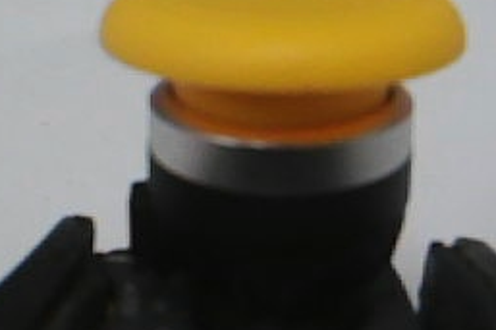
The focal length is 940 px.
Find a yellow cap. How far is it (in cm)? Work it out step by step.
Pixel: (284, 43)
Edges: (103, 43), (464, 43)
Apparent size = 464 − 103 = 361 px
Real size ≈ 4.1 cm
Depth = focal length × real size ÷ apparent size = 940 × 4.1 ÷ 361 = 10.7 cm
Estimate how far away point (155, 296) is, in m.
0.11
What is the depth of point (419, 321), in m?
0.12
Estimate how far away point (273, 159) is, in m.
0.10
